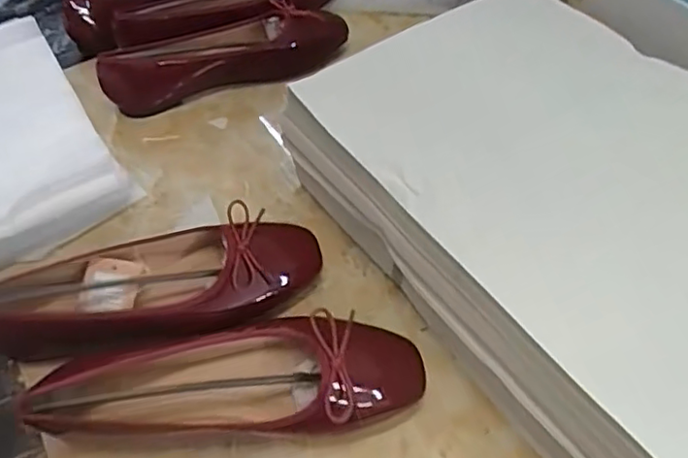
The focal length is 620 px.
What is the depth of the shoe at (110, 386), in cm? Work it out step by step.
Opposite edges: (27, 425), (415, 345)
True size across the line of sight ≈ 26.8 cm
Apparent size = √((415 - 27)² + (425 - 345)²) = 396 px
Distance from the camera = focal length × true size / apparent size = 620 × 26.8 / 396 = 42.0 cm
